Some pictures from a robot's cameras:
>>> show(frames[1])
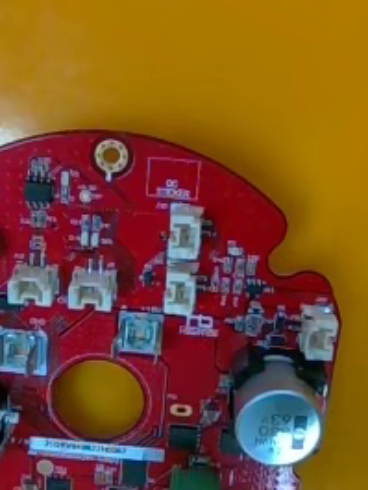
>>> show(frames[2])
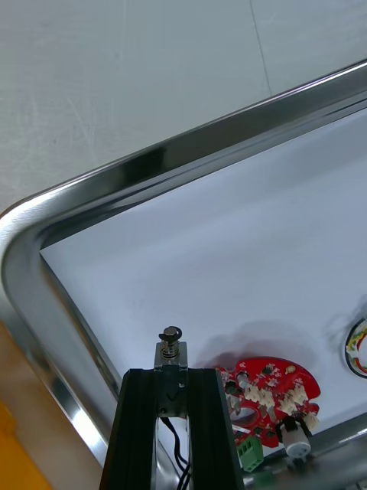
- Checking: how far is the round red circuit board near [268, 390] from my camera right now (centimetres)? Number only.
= 18.8
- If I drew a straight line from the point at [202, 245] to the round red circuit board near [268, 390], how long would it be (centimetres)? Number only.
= 10.4
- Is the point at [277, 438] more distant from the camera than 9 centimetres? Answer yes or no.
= yes
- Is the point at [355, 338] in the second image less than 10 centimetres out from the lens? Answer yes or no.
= no
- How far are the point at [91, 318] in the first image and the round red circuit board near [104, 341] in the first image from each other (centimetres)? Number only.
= 0.5
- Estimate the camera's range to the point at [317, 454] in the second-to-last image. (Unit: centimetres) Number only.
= 15.5
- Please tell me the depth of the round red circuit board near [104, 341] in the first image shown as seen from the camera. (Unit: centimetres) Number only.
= 14.2
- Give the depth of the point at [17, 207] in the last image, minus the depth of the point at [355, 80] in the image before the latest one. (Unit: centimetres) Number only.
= -2.0
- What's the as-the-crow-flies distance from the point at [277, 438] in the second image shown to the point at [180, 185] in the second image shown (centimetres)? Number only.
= 18.9
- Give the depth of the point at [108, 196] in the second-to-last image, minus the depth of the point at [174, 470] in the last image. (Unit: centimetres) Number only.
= -8.0
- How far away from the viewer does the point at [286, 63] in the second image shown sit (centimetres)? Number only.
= 14.6
